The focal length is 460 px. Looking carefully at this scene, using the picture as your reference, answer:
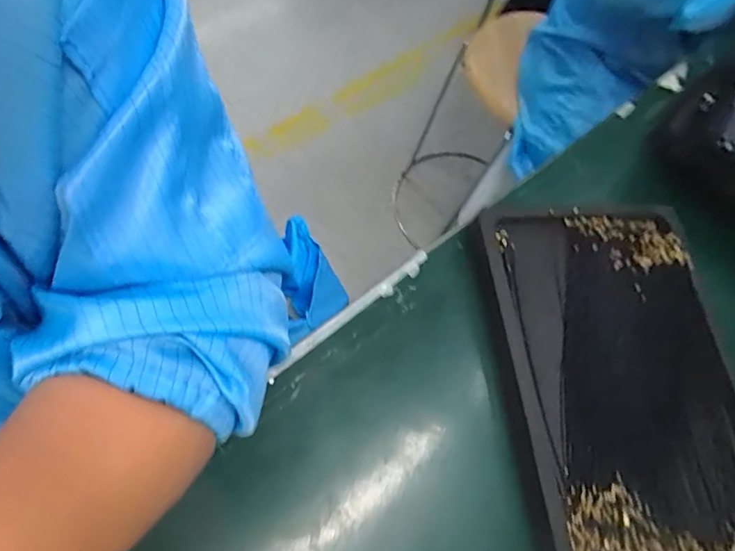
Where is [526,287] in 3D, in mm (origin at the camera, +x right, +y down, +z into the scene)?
(106, 10, 326)

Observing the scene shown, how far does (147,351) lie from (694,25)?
25.83 inches

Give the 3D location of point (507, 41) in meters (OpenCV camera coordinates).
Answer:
(0.253, -0.427, 0.927)

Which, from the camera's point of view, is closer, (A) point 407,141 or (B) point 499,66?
(B) point 499,66

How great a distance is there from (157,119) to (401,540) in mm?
262

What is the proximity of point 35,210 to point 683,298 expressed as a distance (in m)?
0.384

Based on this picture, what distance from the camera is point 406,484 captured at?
28.1cm

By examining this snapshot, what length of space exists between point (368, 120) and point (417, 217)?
14.22 inches

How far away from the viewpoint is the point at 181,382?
0.514 feet

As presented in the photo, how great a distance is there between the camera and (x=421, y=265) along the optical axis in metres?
0.335

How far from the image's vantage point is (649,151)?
0.395 metres

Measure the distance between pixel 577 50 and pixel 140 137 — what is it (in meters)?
0.806

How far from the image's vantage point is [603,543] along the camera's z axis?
26.5cm

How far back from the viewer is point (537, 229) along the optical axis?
0.346 meters

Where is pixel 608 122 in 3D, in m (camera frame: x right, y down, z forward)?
(0.208, -0.131, 0.441)

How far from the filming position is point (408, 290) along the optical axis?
32.6 cm

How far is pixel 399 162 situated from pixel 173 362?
1252mm

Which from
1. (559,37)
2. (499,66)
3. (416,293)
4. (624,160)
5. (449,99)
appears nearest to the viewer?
(416,293)

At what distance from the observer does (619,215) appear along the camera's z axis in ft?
1.210

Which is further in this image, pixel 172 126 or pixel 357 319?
pixel 357 319

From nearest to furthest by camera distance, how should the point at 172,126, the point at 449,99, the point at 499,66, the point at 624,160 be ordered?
1. the point at 172,126
2. the point at 624,160
3. the point at 499,66
4. the point at 449,99

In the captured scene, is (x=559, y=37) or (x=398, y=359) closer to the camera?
(x=398, y=359)

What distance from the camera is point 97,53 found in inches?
5.21
